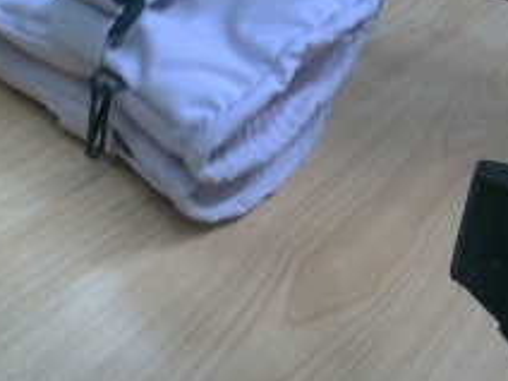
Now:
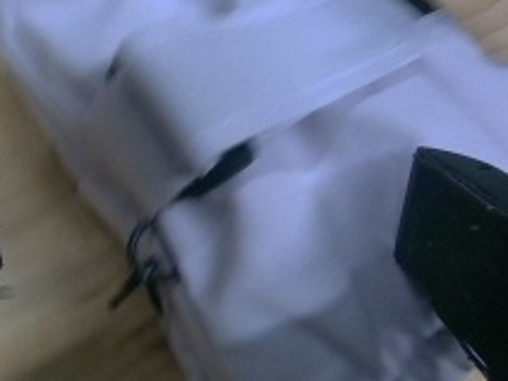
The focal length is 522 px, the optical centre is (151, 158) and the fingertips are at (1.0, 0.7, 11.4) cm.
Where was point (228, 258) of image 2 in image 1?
[146, 55]
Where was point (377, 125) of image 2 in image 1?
out of view
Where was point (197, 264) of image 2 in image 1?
[130, 69]
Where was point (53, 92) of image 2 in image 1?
[30, 38]
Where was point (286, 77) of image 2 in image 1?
out of view
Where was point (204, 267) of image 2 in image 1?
[135, 68]
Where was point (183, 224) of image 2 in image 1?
[117, 56]
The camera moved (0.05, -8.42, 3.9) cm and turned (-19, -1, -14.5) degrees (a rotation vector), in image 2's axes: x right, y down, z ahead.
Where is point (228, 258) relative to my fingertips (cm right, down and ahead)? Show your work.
Match in image 1: (146, 55)
Lens distortion: small
Corrected for the turn = (146, 55) rotated by (19, 1, 14.5) degrees = (208, -140)
Shift in y = -140 - 258 = -398 px
Pixels from centre = -140 - 158 = -298 px
Depth = (focal length · move down - pixels from centre · move ahead) / shift = (522 · (-8.42) - (-298) · 3.9) / (-398) = (-4395.24 - (-1162.2)) / (-398) = -3233.04 / (-398) = 8.1 cm
Right of the camera = (x - centre x) · depth / focal length = (228 - 151) · 8.1 / 522 = 1.2 cm
Down from the camera = (y - centre y) · depth / focal length = (258 - 158) · 8.1 / 522 = 1.6 cm
Offset = (right, down, depth) - fingertips = (1.2, 1.6, 8.1) - (1.0, 0.7, 11.4) = (0.2, 0.9, -3.3) cm
Between the fingers? maybe
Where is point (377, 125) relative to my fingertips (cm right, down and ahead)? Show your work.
Match in image 1: out of view, so can't triangulate
Depth by eye ≈ 9.1 cm
Right of the camera = (x - centre x) · depth / focal length = (377 - 151) · 9.1 / 522 = 3.9 cm
Down from the camera = (y - centre y) · depth / focal length = (125 - 158) · 9.1 / 522 = -0.6 cm
Offset = (right, down, depth) - fingertips = (3.9, -0.6, 9.1) - (1.0, 0.7, 11.4) = (2.9, -1.3, -2.3) cm
Between the fingers? no
